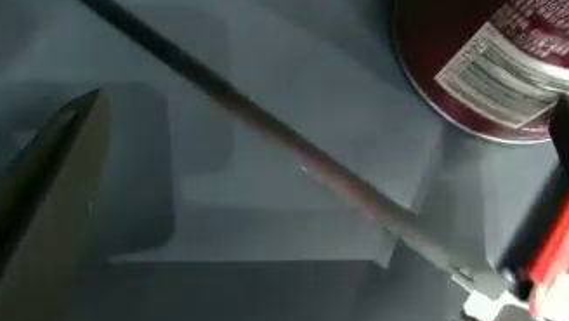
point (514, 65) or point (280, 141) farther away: point (280, 141)
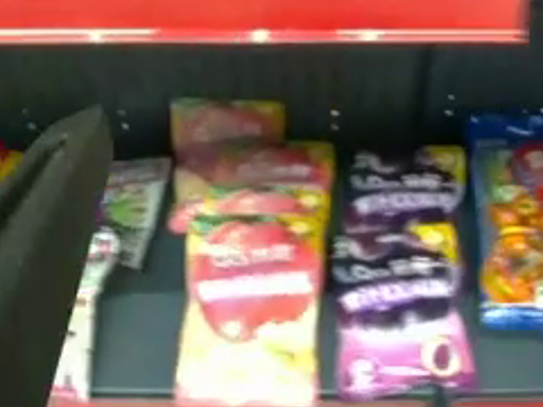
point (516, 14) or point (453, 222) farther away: point (453, 222)
